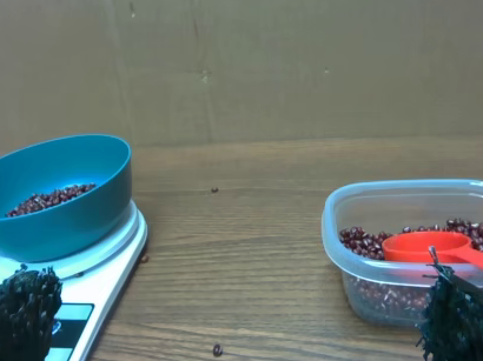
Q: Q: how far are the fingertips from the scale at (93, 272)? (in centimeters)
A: Roughly 30.0 centimeters.
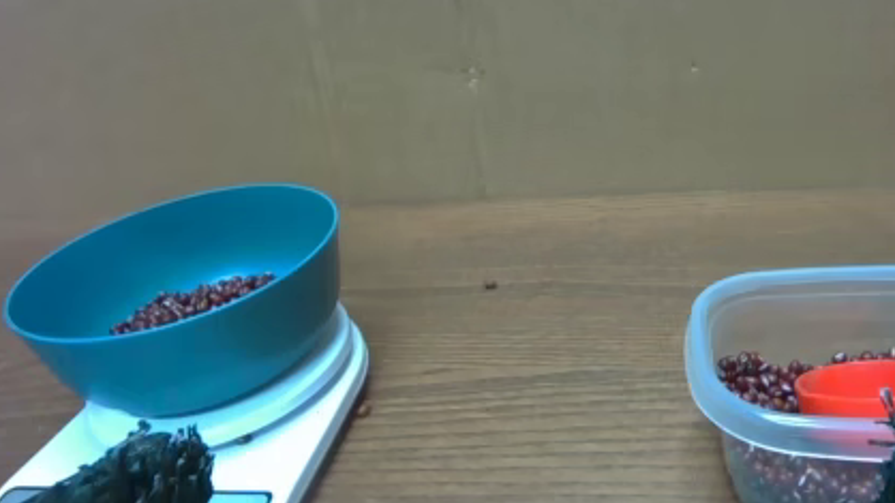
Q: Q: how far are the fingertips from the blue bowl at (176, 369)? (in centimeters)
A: Roughly 28.1 centimeters.
